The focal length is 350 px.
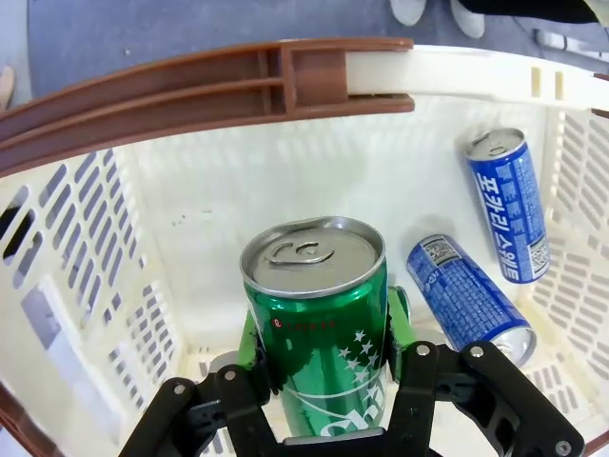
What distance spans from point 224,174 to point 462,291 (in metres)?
0.195

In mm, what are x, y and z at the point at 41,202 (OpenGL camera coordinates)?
(-130, 15, -135)

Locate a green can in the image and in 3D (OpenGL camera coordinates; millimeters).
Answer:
[313, 285], at (3, -16, -107)

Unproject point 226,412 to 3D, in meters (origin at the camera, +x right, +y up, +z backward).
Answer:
(-0.022, -0.050, -0.087)

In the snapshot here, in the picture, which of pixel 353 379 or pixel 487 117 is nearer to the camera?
pixel 353 379

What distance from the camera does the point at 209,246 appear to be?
0.920ft

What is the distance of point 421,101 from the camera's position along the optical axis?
0.239 metres

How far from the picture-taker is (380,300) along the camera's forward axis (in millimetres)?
116

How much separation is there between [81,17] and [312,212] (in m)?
1.288

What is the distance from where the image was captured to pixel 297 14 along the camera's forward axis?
3.172 feet

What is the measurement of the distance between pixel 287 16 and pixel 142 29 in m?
0.502

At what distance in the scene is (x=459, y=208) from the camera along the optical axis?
0.280 metres

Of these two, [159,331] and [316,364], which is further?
[159,331]

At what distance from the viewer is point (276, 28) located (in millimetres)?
983

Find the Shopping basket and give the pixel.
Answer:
[189, 89]

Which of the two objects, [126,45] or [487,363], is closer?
[487,363]

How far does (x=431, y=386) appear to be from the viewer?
0.288ft

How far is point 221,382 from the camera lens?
100 millimetres
